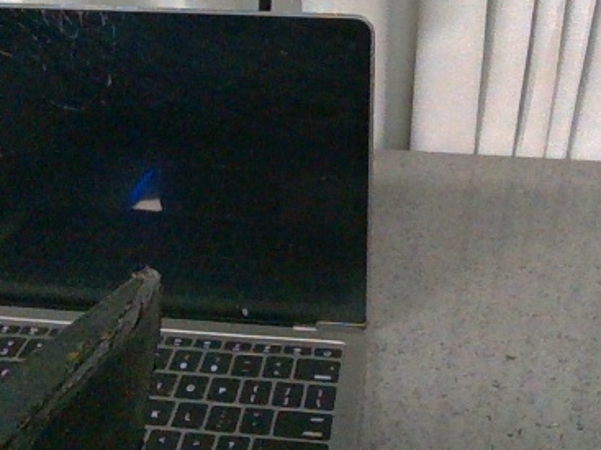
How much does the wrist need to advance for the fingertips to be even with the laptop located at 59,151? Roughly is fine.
24 cm.
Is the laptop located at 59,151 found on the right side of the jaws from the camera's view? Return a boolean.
False
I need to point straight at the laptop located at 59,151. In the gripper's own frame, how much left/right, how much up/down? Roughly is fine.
Left 19 cm, down 12 cm.
